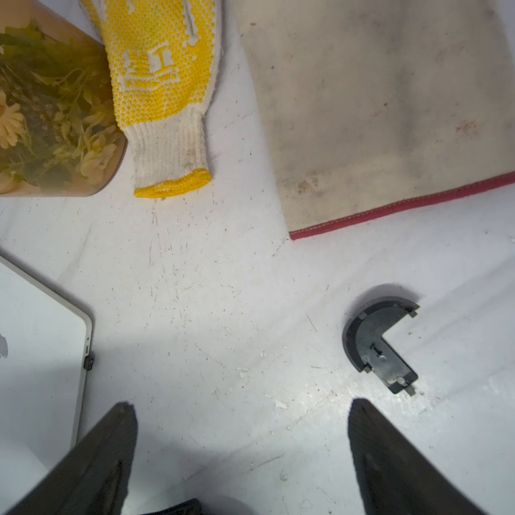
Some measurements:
- Ignoring left-right and up-down, how far ahead of the fingers along the approach axis is the wireless mouse receiver at (88,361)? (Unit: inches) Round it.
- Along the gripper's pointing direction, the wireless mouse receiver at (88,361) lies ahead of the fingertips by 7 inches.
- how far in front of the tool tip is the laptop at (10,320), along the approach
(Unit: inches) Round it.
- The forward distance from the fingertips along the approach axis to the laptop at (10,320) is 9 inches.
- Give the distance from the end effector fingertips to the battery cover at (380,343). (Unit: inches) Round it.
- The Euclidean distance from the gripper fingertips to the battery cover at (380,343) is 5 inches.
